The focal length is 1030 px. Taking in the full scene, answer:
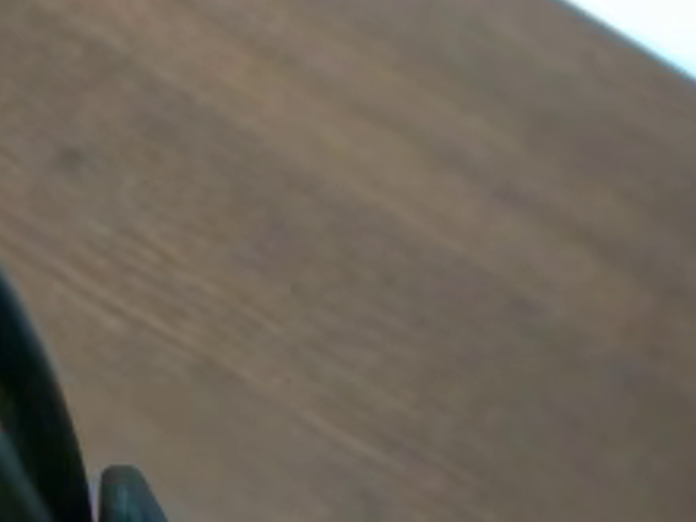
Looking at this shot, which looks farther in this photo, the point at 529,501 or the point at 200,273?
the point at 529,501

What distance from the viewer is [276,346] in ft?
1.35

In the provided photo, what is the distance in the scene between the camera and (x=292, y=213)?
0.43 m

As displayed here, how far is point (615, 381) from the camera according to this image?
0.47 metres

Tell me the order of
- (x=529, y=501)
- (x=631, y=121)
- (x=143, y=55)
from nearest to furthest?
(x=143, y=55) → (x=529, y=501) → (x=631, y=121)

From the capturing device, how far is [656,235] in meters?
0.51

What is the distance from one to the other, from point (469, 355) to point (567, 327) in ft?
0.16

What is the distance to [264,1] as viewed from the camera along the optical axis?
1.463 ft

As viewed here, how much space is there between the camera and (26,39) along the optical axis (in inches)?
15.45

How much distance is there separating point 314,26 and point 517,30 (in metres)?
0.10

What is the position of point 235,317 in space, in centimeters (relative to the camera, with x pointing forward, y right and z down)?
(40.5, -4.4, 2.2)

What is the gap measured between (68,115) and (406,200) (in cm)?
14.8

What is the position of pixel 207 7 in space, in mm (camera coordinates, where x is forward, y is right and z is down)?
(432, -59, -108)

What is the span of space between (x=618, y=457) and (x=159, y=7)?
26.2cm

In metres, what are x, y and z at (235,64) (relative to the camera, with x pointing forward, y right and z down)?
(0.432, -0.047, -0.082)

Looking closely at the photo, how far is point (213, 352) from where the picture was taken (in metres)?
0.40

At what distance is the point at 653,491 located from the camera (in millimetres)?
470

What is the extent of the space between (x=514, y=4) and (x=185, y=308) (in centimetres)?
22.4

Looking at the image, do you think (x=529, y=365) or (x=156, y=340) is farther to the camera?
(x=529, y=365)

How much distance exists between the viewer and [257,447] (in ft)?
1.30

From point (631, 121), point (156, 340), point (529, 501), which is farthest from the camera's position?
point (631, 121)

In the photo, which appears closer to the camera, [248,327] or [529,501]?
[248,327]

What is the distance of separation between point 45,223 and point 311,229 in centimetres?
11.0
